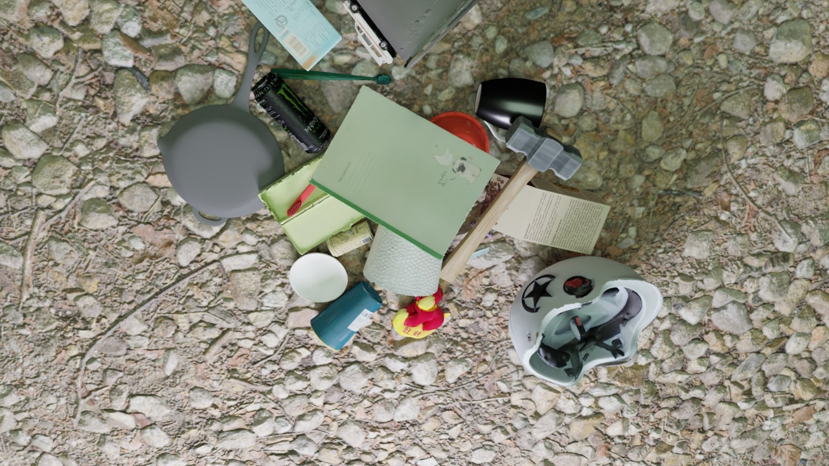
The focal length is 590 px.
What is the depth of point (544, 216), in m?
1.006
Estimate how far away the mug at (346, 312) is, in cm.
108.7
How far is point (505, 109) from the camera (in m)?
0.924
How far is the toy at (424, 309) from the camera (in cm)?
110.5
